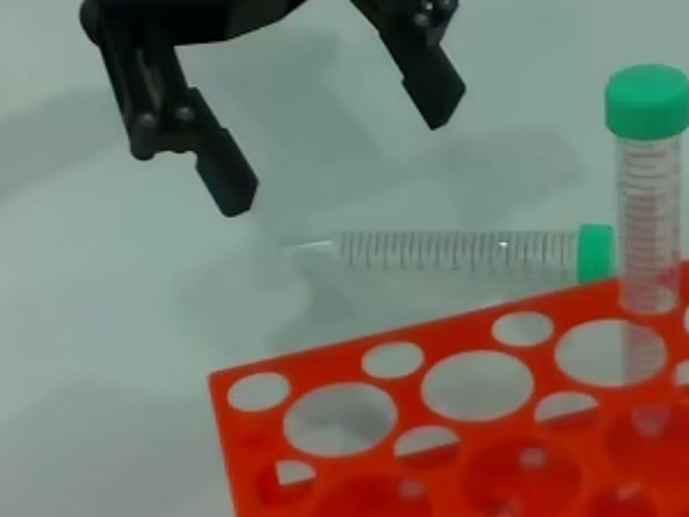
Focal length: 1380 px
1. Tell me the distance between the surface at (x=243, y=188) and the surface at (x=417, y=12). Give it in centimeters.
7.6
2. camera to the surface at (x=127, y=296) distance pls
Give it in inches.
20.6
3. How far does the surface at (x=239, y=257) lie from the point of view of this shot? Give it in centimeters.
53.7
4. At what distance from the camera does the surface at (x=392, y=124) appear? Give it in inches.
23.9
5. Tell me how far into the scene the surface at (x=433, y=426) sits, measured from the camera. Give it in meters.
0.355
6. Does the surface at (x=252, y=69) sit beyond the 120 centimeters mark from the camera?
No.
